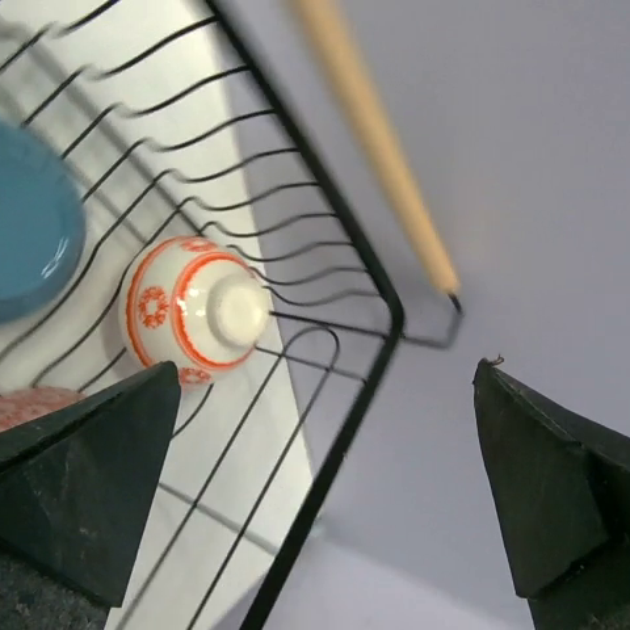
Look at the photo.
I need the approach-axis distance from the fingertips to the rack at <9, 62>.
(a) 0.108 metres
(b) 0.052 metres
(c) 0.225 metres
(c) 0.225 metres
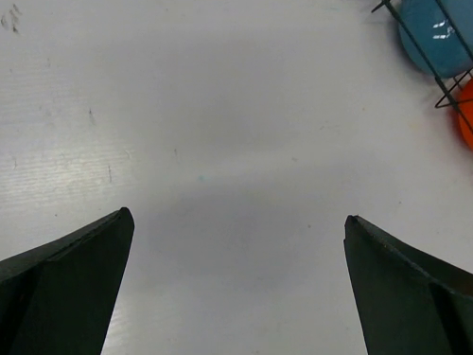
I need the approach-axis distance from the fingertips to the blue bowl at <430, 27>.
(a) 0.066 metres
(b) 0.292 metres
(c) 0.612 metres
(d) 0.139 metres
(b) 0.292 metres
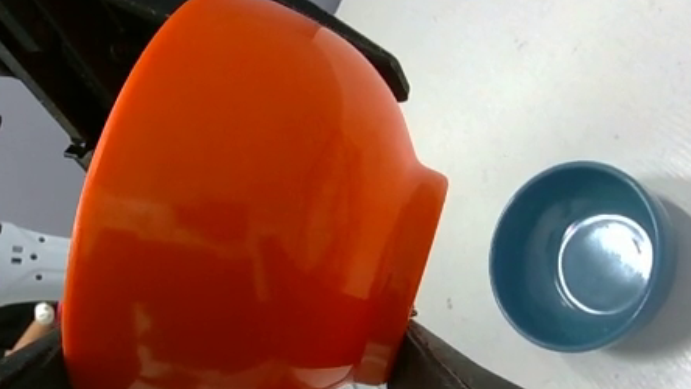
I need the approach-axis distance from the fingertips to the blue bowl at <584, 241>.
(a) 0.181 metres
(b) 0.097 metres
(a) 0.181 metres
